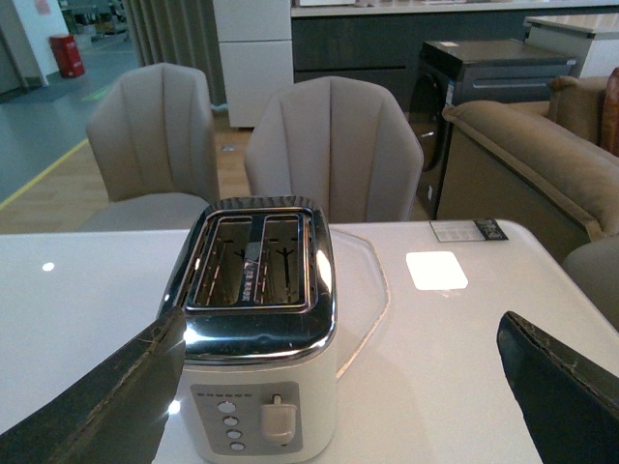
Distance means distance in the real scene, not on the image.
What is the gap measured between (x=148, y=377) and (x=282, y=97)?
41.41 inches

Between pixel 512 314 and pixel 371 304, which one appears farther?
pixel 371 304

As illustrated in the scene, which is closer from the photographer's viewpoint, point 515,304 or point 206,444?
point 206,444

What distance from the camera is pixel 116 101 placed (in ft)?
4.234

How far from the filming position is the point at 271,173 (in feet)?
3.474

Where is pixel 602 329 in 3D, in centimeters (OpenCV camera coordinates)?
(41.3, 13.1, 53.8)

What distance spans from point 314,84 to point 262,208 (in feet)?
2.358

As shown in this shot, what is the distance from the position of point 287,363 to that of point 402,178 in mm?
860

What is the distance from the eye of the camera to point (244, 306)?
0.314m

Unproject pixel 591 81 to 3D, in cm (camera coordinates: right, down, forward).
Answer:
(107.9, -59.3, 145.8)

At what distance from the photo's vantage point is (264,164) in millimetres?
1035

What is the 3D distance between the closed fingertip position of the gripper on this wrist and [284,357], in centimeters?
19.2

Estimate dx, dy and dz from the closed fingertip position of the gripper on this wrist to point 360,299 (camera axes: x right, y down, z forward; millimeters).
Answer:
(70, 74, 489)

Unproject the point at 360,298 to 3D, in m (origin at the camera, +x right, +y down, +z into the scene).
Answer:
(0.078, 0.095, 0.592)

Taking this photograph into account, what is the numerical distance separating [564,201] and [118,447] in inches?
49.98

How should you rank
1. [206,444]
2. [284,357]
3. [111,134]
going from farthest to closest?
[111,134] → [206,444] → [284,357]

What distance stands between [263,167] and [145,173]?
2.095ft

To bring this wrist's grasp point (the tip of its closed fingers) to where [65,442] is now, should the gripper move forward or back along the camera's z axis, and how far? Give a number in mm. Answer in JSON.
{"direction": "back", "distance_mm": 41}

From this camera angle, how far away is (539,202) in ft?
3.962

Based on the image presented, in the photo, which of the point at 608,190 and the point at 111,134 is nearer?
the point at 608,190

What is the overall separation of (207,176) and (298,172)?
16.23 inches

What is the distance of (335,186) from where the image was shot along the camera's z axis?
1169 millimetres

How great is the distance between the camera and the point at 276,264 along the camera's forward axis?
46.4cm

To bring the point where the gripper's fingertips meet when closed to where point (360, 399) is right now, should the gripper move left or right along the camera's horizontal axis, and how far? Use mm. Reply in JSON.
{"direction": "right", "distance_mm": 52}

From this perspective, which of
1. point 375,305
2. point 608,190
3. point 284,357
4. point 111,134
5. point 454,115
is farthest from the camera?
point 454,115

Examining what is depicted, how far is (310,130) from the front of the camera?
1.077 meters

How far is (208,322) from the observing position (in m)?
0.300
